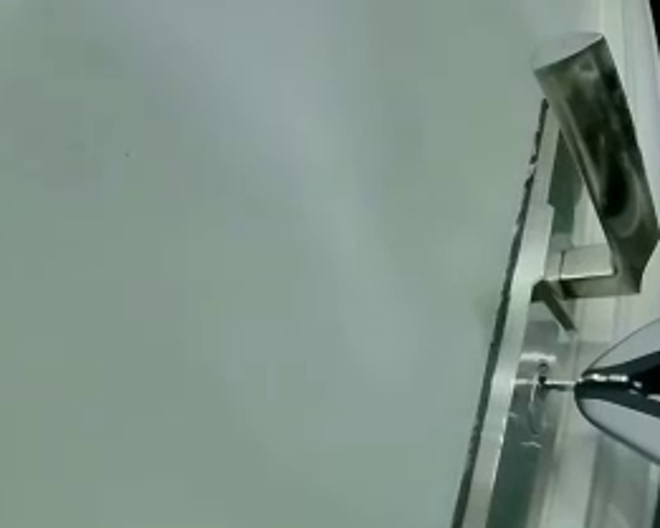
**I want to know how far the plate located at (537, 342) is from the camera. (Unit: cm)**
17.0 centimetres

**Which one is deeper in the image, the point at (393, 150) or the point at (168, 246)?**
The point at (393, 150)

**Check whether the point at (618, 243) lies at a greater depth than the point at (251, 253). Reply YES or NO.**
YES

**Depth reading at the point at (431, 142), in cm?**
16.3 centimetres

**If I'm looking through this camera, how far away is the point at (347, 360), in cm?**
11.8 centimetres

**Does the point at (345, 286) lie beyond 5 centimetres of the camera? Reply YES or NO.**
YES

